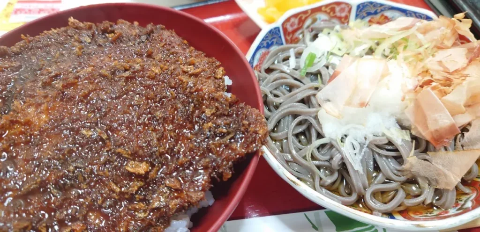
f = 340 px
the buckwheat soba noodle at (329, 154) size along longest axis (centimeters)	14.0
sensor-to-buckwheat soba noodle at (329, 154) distance (centimeters)	19.9
